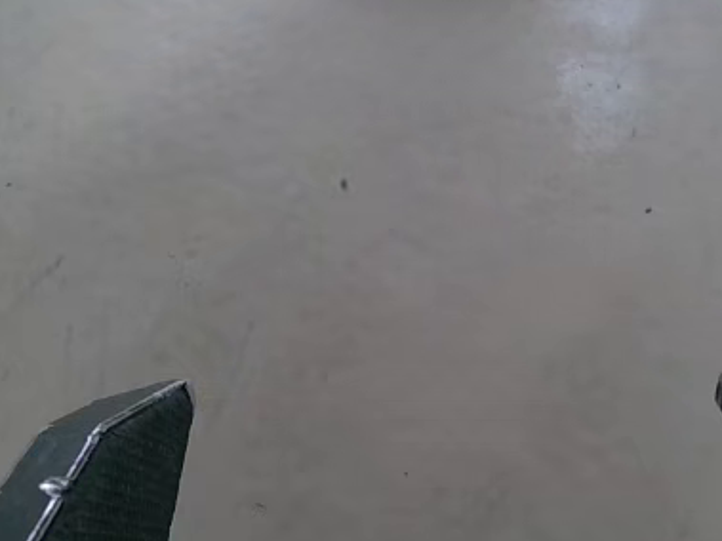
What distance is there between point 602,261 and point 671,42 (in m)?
0.075

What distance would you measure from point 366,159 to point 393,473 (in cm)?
7.6

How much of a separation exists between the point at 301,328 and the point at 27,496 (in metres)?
0.086

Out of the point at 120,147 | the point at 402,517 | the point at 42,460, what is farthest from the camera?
the point at 120,147

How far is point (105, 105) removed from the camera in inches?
7.48

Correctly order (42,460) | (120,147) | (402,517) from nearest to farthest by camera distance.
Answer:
1. (42,460)
2. (402,517)
3. (120,147)

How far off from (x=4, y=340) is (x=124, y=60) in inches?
3.33

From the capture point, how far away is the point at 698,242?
6.18 inches

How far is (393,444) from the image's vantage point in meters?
0.134

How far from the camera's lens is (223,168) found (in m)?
0.175

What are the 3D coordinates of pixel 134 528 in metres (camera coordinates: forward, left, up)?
(0.080, 0.025, -0.028)

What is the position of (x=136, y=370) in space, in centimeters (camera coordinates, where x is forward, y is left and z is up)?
(14.5, 4.3, -1.9)

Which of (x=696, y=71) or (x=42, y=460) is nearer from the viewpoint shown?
(x=42, y=460)

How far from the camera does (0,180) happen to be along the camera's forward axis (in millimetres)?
176

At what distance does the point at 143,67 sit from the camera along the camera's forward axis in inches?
7.77

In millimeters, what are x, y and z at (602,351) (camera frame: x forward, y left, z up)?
(142, -46, -16)

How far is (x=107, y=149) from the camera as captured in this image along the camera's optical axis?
0.594 ft

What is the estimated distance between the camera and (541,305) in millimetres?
150

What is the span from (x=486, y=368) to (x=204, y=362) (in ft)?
0.178

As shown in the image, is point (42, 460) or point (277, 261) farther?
point (277, 261)

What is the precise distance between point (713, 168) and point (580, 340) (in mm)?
58

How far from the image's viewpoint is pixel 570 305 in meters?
0.149
